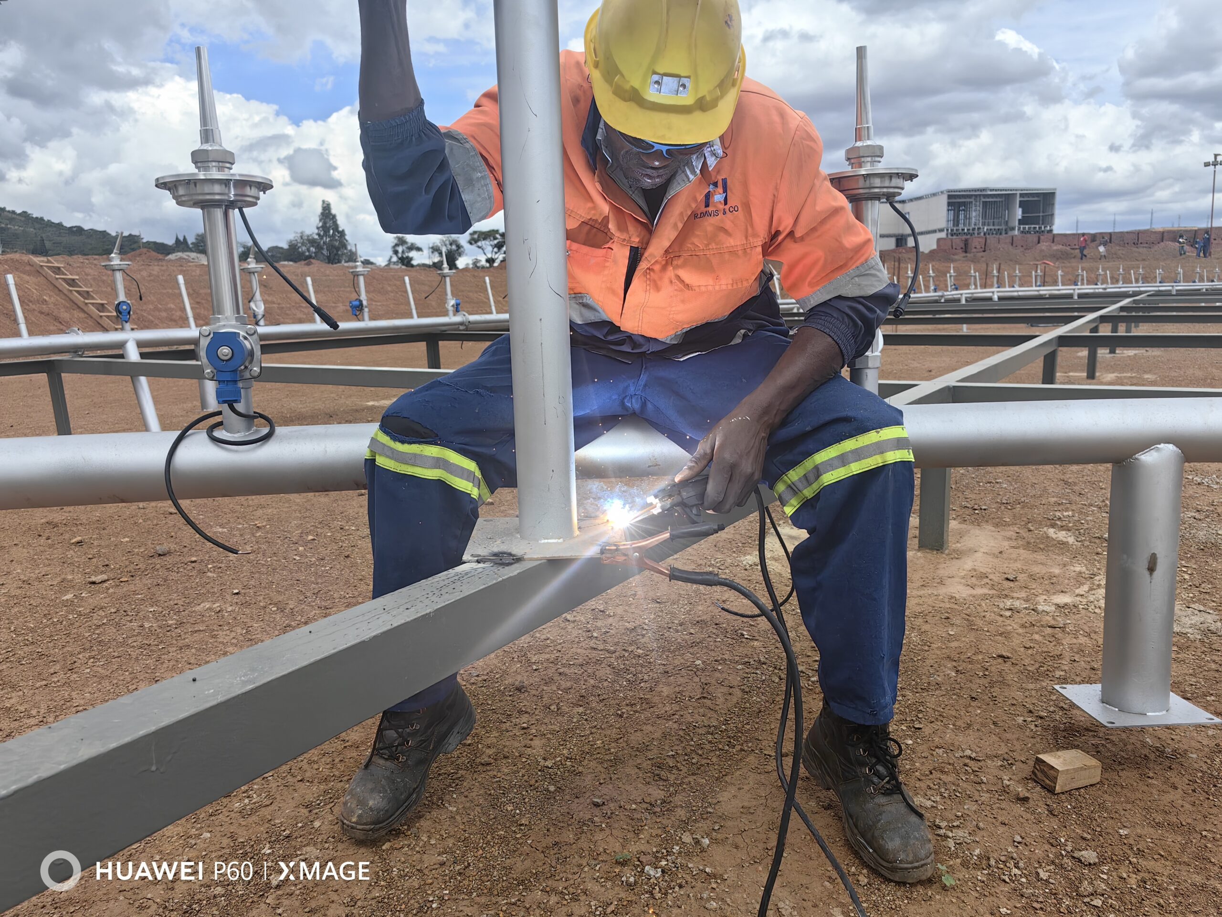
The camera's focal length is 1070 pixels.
* **the galvanized pipe near [1142, 579] real width:** 0.3 feet.
* **front-most of the orange hi-vis jacket, the work boot near [870, 795]:** The work boot.
* **the work boot near [870, 795] measured width:** 0.3 feet.
* **the safety glasses range from camera:** 5.0 feet.
* **max dimension of the galvanized pipe near [1142, 579]:** 1.3 feet.
* **the galvanized pipe near [1142, 579] range from camera:** 5.1 feet.
